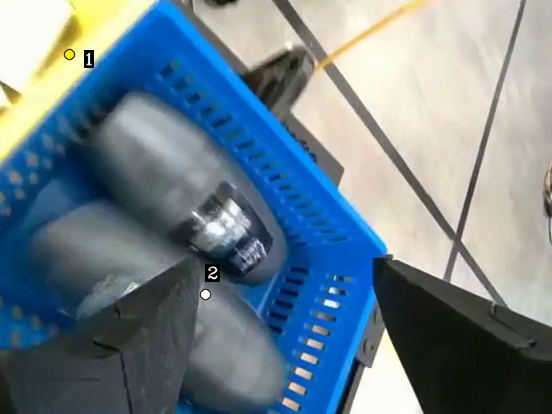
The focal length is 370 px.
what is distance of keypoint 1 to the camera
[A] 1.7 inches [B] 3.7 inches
[B] 3.7 inches
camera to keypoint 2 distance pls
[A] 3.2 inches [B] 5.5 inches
[B] 5.5 inches
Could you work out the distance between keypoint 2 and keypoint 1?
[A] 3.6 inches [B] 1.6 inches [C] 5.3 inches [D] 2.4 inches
[A] 3.6 inches
